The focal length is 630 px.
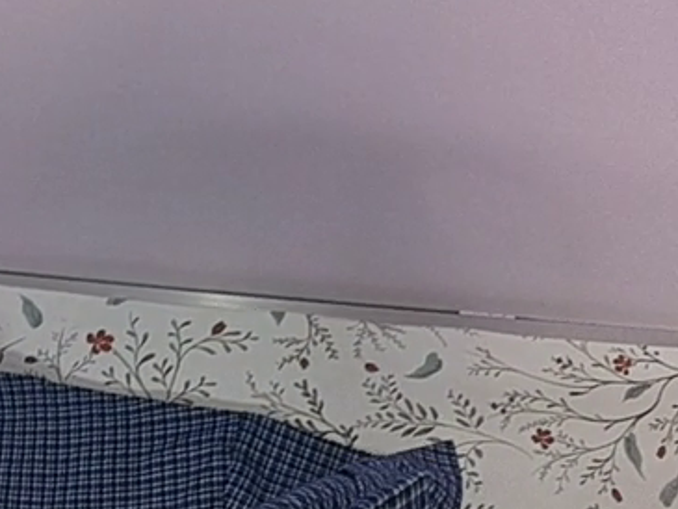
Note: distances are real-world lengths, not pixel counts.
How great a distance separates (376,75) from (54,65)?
0.157 metres

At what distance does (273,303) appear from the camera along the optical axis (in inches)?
16.97

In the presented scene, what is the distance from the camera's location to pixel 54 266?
0.414 meters

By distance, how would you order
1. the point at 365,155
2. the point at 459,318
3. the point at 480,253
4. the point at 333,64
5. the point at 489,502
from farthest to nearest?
the point at 459,318, the point at 480,253, the point at 489,502, the point at 365,155, the point at 333,64

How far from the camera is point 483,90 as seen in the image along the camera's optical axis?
295 mm

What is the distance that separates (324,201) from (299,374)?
114 millimetres

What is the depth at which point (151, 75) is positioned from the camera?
28.9 cm

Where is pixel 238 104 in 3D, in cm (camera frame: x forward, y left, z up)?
(30.6, 4.9, 7.4)

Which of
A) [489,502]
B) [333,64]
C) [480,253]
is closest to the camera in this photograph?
[333,64]

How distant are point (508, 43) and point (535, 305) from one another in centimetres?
22.1

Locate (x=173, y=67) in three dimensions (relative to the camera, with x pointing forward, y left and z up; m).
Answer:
(0.287, 0.077, 0.090)

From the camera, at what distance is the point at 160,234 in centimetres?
38.7

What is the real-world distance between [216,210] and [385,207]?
0.099 meters

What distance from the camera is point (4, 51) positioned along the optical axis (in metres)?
0.272

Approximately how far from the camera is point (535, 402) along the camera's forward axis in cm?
40.6

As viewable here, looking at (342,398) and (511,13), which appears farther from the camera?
(342,398)

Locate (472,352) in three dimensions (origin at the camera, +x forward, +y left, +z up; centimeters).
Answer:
(42.4, -9.2, -6.6)

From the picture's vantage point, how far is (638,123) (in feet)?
1.008

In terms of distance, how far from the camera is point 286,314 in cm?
42.4

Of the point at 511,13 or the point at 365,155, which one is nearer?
the point at 511,13

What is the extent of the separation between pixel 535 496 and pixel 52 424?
0.304 metres

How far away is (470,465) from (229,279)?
20.0 cm

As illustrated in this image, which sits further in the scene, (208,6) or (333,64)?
(333,64)
